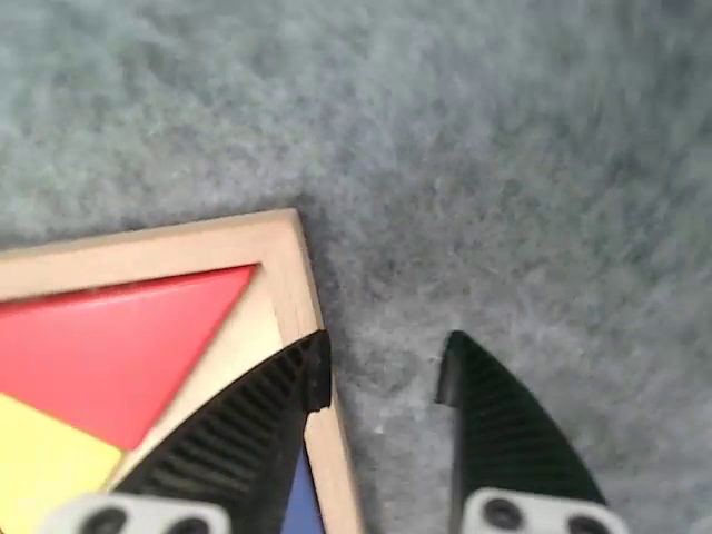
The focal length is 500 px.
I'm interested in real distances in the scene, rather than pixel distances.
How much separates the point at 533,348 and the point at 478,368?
0.04 metres

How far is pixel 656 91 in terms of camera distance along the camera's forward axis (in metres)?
0.11

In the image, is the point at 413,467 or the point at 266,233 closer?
the point at 266,233

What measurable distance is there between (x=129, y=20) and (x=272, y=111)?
35mm

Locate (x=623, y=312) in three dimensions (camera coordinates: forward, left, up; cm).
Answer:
(13.4, -7.2, -1.3)

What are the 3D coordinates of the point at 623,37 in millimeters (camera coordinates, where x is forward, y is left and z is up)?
(106, -57, 47)

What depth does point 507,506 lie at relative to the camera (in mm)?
74

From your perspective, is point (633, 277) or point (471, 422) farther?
point (633, 277)

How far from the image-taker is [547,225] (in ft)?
0.41

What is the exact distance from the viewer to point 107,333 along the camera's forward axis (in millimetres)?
131

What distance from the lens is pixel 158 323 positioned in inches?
5.10

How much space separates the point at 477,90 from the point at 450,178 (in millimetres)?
21

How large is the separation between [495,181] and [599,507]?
0.07 metres

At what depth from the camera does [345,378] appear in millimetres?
148

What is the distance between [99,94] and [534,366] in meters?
0.13

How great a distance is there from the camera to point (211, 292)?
125mm

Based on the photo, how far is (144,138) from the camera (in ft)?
0.40

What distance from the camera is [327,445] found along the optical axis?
0.14 meters

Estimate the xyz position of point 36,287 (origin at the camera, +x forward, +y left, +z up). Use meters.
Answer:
(0.126, 0.078, -0.006)

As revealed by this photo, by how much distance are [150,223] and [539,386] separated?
11.5cm
